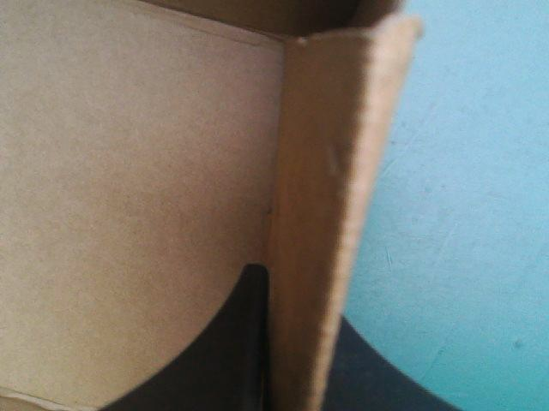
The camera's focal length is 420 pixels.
How far is the surface at column 287, row 83 from me, looking through this camera?
(A) 17.3 cm
(B) 10.8 cm
Answer:
(A) 17.3 cm
Between the surface at column 463, row 127 and the surface at column 287, row 83, how far is it?
(A) 4.3 cm
(B) 2.1 cm
(C) 8.7 cm
(D) 1.0 cm
Answer:
(C) 8.7 cm
How far does the surface at column 463, row 127 lie from the point of view of this shot?
(A) 79.2 cm
(B) 49.8 cm
(C) 31.4 cm
(D) 19.7 cm
Answer:
(D) 19.7 cm
is the surface at column 91, row 135 closer than 30 cm to the camera
(A) Yes
(B) No
Answer:
(A) Yes
What's the camera depth reading for the surface at column 107, row 381?
(A) 37.0 cm
(B) 19.5 cm
Answer:
(B) 19.5 cm
What depth would a depth sensor at the camera report for the surface at column 105, row 257?
(A) 18.6 cm
(B) 104.9 cm
(C) 33.1 cm
(D) 59.0 cm
Answer:
(A) 18.6 cm
please estimate depth for the surface at column 153, row 94
(A) 17.7 cm
(B) 11.4 cm
Answer:
(A) 17.7 cm
Estimate the real-world distance between the surface at column 91, row 135 and the surface at column 107, row 381.
(A) 25.2 cm
(B) 11.1 cm
(C) 16.7 cm
Answer:
(B) 11.1 cm
